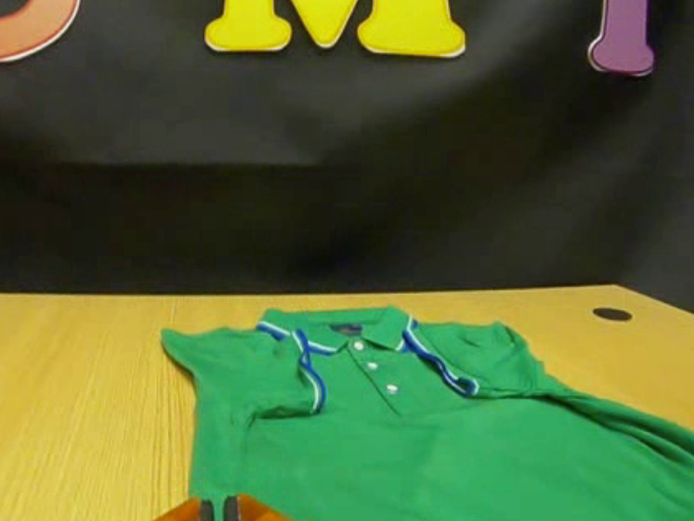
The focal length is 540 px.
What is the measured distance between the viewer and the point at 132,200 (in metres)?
0.587

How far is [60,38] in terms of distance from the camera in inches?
19.92

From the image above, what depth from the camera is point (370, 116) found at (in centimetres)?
61.9

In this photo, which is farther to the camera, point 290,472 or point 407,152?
point 407,152

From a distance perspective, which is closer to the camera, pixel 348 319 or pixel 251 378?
pixel 251 378

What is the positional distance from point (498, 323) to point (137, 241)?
0.433 m

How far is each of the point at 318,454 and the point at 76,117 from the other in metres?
0.498

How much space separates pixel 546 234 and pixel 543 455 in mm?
480

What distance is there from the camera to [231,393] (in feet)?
1.200

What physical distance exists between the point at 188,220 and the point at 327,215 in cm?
17.0

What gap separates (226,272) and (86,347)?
0.246 meters

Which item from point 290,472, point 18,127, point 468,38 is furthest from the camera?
point 468,38

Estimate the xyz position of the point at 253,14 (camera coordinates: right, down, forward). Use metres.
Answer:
(-0.094, -0.330, 0.555)

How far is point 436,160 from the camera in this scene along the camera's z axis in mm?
657

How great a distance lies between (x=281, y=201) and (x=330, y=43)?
22.7 centimetres

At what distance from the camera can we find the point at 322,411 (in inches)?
14.25

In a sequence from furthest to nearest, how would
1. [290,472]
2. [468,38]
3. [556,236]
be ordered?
[556,236] → [468,38] → [290,472]

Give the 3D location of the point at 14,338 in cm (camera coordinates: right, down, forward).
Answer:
(-30.3, 8.7, 41.3)

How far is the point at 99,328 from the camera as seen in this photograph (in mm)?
470

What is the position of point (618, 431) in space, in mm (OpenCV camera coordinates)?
(212, 139, 341)

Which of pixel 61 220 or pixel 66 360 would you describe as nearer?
pixel 66 360

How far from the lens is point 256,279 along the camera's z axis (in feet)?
2.158

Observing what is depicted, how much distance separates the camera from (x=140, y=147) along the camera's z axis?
569mm
